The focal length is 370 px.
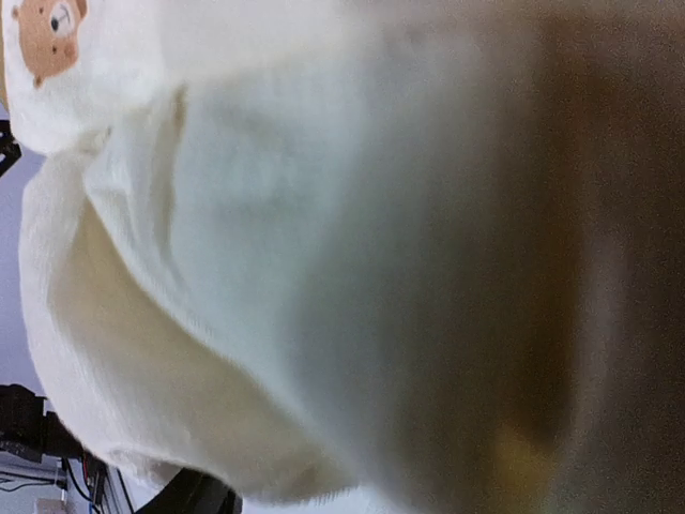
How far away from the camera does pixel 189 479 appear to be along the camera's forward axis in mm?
66

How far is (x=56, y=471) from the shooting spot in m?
0.481

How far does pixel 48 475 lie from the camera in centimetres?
47.6

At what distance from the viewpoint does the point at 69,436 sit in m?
0.353
